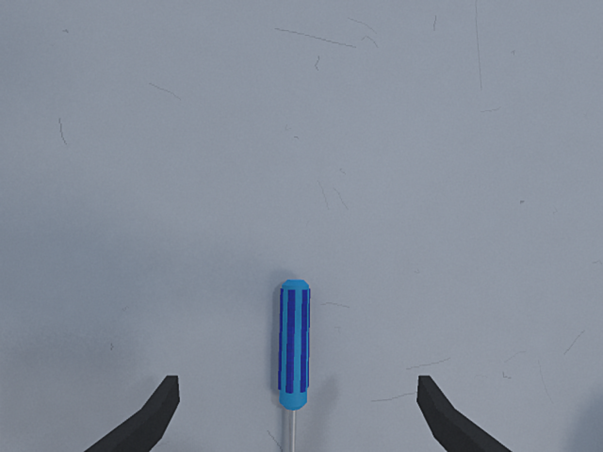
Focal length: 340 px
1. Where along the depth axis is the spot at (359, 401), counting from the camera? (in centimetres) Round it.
Somewhere near 20 centimetres.
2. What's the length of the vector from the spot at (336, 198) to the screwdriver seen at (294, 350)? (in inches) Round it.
Close to 4 inches.
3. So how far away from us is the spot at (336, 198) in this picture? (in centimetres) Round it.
I'd say 21 centimetres.
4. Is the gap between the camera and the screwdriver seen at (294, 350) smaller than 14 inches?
yes
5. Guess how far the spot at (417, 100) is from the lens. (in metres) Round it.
The camera is 0.23 metres from the spot at (417, 100).
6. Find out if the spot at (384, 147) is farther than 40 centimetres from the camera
no
